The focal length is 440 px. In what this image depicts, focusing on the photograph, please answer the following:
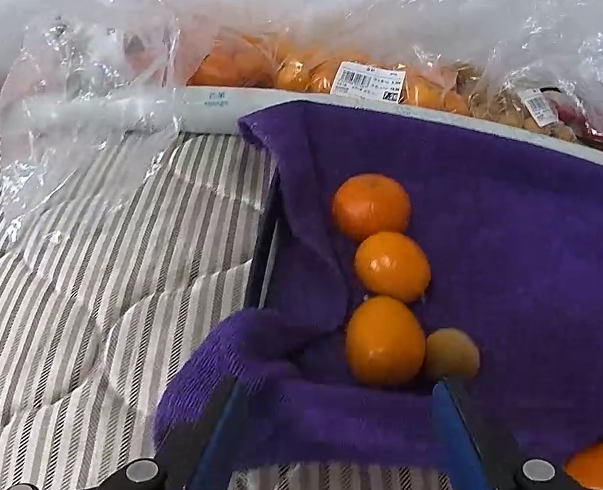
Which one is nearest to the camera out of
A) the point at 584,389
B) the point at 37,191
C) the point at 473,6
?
the point at 584,389

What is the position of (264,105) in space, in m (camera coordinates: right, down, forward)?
(-0.026, -0.096, 0.291)

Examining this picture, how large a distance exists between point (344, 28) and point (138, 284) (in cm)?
28.9

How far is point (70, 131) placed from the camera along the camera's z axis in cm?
22.7

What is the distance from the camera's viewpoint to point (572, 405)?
0.135 meters

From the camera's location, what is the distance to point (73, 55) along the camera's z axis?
245 mm

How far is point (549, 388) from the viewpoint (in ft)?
0.569

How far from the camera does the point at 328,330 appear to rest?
185 mm

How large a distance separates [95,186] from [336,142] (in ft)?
0.524

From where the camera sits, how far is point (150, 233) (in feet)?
0.773

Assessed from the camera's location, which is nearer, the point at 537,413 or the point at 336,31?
the point at 537,413

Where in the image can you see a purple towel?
(525, 237)

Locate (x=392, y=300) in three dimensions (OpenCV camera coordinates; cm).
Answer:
(3.7, 2.3, 17.6)

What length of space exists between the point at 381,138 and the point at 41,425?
25.2 centimetres

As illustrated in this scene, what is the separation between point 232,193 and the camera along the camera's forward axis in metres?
0.268

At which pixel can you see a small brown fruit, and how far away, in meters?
[452, 352], 0.166 meters

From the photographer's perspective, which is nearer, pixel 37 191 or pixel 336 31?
pixel 37 191

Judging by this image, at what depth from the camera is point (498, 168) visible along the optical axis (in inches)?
11.06

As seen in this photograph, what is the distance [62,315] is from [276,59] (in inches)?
10.88
